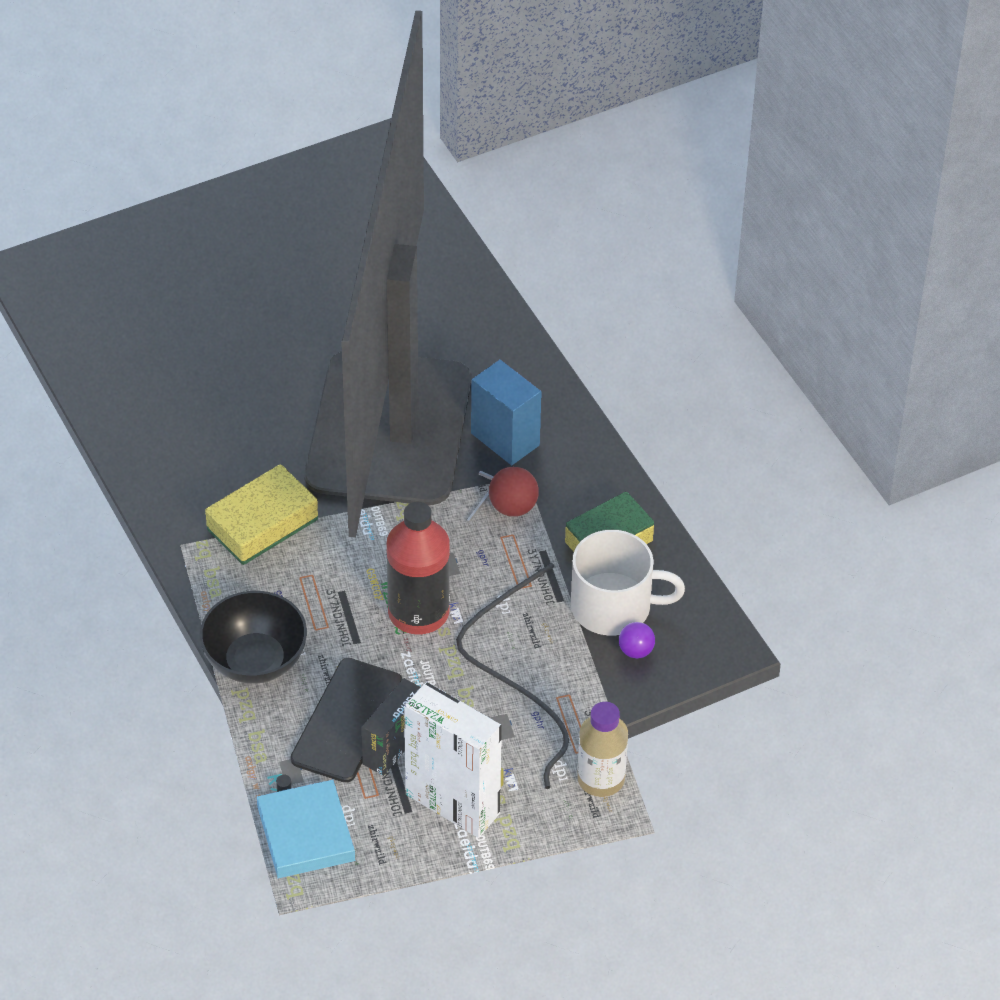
(1) i need the depth for the point at x=514, y=436
[feet] Format: JSON
Solution: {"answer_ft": 12.4}
(2) What distance separates the phone at x=343, y=720 from the box at x=387, y=729, in feet? Format: JSON
Solution: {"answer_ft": 0.3}
(3) What's the depth to the bottle at x=418, y=572, in feet? Format: JSON
Solution: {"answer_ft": 11.8}
(4) The box at x=387, y=729 is how far from the camera, in feet? Format: JSON
Solution: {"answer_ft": 11.5}
(5) How far from the camera would you say the point at x=190, y=662 is, in feet? Format: JSON
Solution: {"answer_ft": 15.6}
